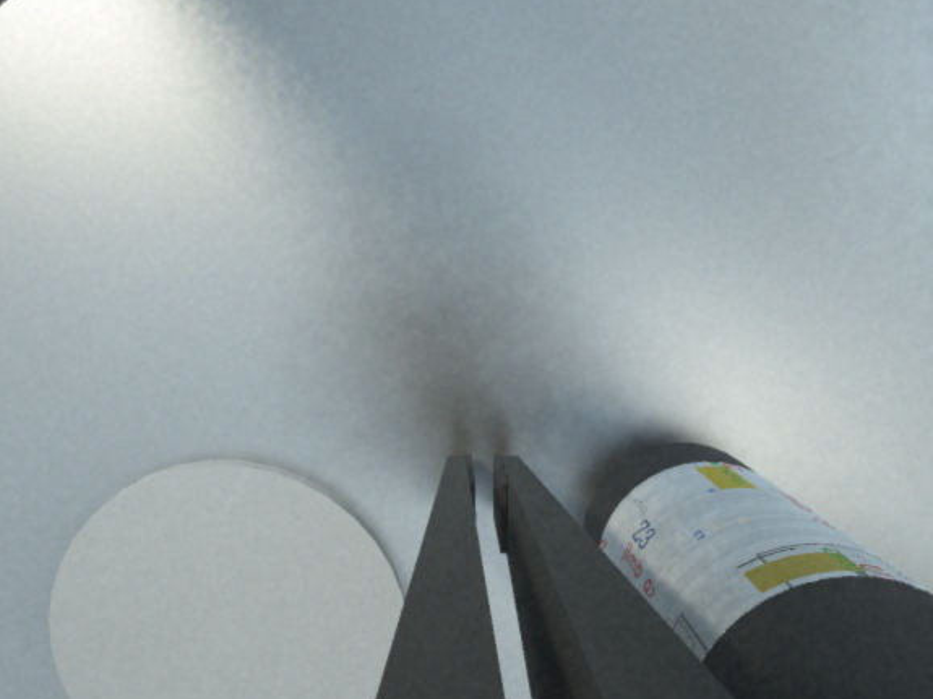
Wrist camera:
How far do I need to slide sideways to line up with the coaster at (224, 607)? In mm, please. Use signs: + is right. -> -67
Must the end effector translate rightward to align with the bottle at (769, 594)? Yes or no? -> yes
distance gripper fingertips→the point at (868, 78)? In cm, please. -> 13.4
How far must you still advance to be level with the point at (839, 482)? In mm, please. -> 5
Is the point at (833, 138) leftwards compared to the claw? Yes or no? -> no
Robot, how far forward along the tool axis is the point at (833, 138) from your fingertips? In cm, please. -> 0.5
